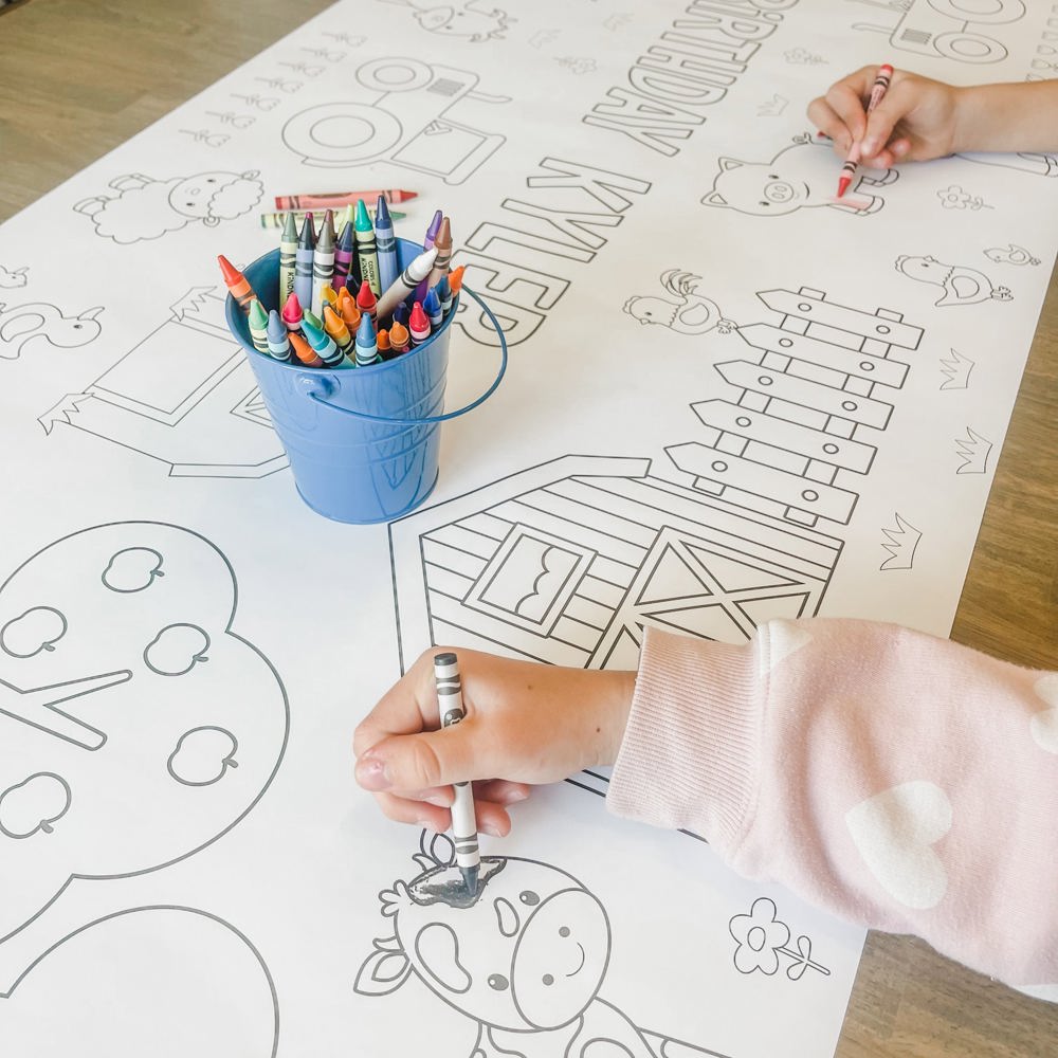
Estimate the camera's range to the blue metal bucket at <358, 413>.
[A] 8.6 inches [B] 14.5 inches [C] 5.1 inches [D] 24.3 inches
[D]

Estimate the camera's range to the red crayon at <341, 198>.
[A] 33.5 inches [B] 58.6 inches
[A]

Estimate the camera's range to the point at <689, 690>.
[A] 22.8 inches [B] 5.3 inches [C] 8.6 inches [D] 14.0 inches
[A]

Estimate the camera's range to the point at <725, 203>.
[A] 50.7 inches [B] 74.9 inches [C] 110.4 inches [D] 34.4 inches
[D]

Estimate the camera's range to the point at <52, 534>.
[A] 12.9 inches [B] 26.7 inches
[B]

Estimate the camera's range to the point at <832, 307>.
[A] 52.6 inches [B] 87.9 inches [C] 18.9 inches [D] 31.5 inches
[D]

